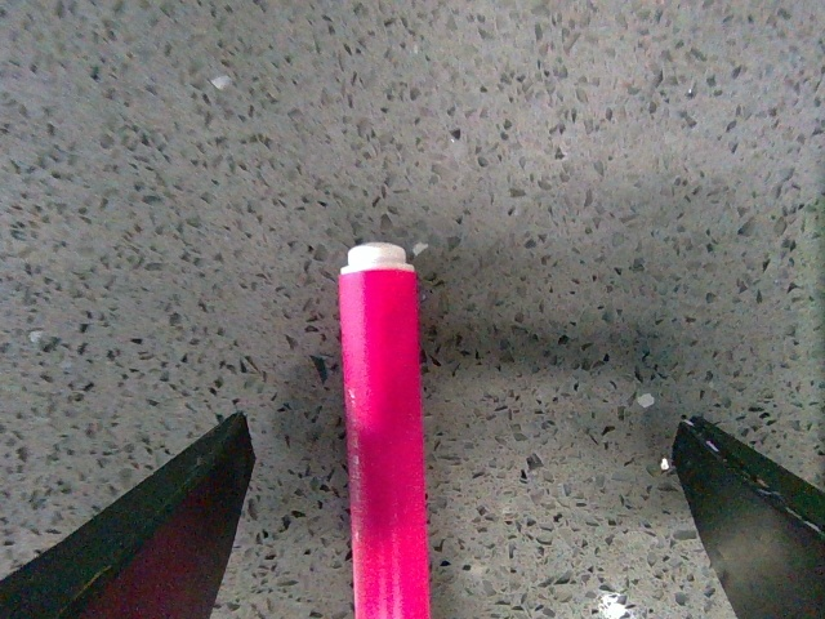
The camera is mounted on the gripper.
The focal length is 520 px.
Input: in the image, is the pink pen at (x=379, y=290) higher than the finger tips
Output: yes
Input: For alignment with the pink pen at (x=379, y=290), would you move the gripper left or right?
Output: left
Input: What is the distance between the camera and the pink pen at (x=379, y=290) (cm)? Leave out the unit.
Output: 9.5
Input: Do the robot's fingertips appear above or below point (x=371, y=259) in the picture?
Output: below
